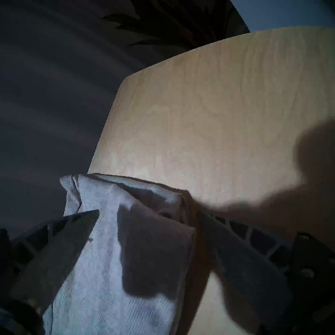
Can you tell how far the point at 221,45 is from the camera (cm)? About 14.7cm.
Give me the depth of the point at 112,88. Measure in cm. About 74.6cm.
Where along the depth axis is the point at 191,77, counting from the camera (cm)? About 16.6cm.
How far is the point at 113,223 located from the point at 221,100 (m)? About 0.134m.
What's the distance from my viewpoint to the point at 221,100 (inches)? About 5.2in.
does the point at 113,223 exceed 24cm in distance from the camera No.
